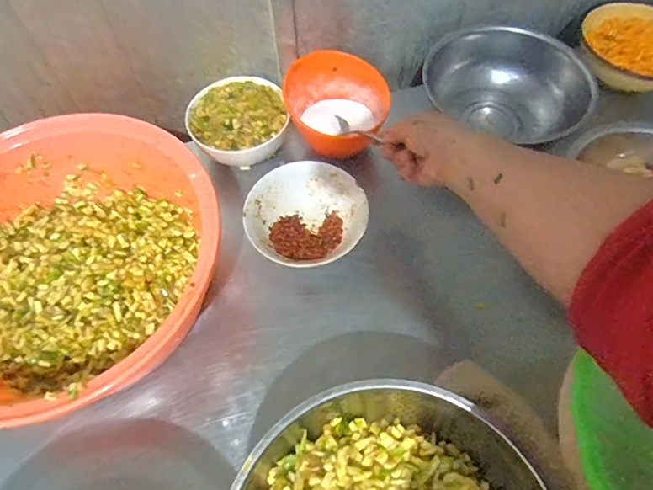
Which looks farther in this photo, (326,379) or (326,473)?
(326,379)

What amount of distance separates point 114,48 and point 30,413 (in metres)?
0.42

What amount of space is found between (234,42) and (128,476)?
1.703 ft

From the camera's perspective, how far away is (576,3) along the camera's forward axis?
0.71 m

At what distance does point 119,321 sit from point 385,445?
31.0 centimetres

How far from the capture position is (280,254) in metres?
0.55

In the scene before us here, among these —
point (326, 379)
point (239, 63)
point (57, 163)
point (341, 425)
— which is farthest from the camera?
point (239, 63)

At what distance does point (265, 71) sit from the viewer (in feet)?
2.16

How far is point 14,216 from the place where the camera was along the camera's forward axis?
0.57m

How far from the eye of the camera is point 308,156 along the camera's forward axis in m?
0.70

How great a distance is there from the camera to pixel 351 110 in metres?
0.66

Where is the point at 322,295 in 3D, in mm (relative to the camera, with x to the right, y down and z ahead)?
(-5, 60, 559)

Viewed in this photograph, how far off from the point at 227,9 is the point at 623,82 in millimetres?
570

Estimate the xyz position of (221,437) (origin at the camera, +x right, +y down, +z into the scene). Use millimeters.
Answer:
(-108, 198, 484)

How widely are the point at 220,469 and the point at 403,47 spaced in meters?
0.61

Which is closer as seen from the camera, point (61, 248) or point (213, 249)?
point (213, 249)

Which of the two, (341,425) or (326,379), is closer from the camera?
(341,425)

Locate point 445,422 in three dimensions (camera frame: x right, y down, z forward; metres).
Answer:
(0.107, 0.159, 0.421)

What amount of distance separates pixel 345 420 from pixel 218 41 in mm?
483

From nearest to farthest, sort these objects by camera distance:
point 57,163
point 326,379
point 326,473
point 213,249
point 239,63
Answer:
1. point 326,473
2. point 213,249
3. point 326,379
4. point 57,163
5. point 239,63

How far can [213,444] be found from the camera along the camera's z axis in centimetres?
48.1

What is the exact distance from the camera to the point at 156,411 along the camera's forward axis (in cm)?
49.2

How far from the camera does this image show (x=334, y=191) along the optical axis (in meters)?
0.60
